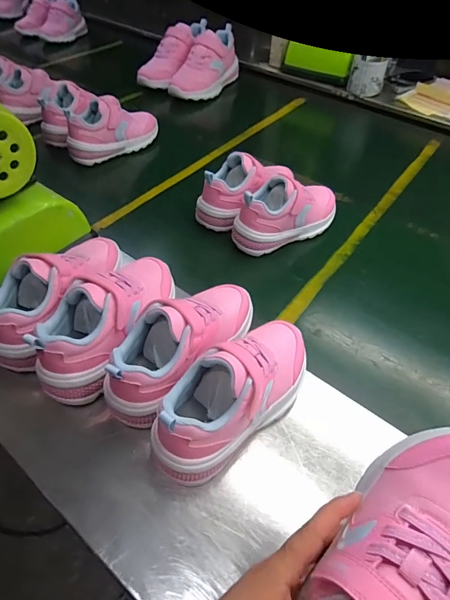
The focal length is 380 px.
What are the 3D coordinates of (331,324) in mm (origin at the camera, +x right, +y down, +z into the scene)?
(145, 33, 516)

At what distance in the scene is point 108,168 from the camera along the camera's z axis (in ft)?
2.580

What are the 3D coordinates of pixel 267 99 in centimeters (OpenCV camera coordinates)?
(12.5, -59.0, 111.2)

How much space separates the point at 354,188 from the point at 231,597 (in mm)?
1110

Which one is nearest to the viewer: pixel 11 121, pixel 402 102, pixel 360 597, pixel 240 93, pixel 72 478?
pixel 360 597

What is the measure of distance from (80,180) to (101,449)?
0.580 m

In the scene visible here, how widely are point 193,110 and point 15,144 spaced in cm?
64.6

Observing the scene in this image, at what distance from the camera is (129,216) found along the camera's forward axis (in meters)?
0.651

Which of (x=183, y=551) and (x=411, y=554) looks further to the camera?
(x=183, y=551)

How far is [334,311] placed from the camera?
0.536m

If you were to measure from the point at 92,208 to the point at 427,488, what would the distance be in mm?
760

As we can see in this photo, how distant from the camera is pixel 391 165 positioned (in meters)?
1.070

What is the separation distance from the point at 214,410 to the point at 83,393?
0.139 metres

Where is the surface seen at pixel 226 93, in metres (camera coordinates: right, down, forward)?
(0.004, -0.552, 1.015)

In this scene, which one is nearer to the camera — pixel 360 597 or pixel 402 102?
pixel 360 597

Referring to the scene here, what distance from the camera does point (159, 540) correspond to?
326 millimetres

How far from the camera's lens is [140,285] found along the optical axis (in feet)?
1.430

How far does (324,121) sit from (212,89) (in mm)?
326

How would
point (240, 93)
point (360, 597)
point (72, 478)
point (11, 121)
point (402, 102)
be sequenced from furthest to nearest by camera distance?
point (240, 93) > point (402, 102) > point (11, 121) > point (72, 478) > point (360, 597)

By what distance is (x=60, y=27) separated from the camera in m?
1.159

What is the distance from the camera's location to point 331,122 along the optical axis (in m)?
1.046

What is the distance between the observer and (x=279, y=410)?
0.389m
